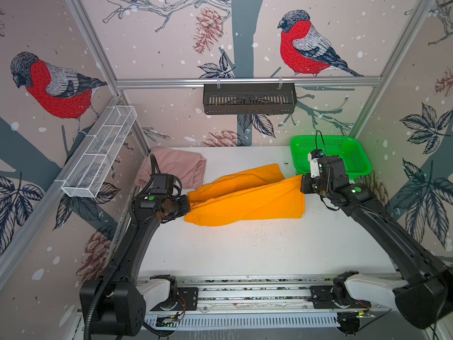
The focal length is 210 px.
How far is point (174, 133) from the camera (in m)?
1.189
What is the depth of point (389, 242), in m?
0.451
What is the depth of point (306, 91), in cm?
100.5
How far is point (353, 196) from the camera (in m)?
0.524
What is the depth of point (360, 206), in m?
0.503
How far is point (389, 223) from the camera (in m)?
0.468
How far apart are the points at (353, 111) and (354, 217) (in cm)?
76.4
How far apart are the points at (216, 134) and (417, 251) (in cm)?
98.3
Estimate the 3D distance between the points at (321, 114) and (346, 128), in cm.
19.1
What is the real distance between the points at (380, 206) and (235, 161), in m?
0.763
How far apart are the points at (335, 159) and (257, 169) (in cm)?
55.3
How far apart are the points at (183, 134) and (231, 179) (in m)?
0.413
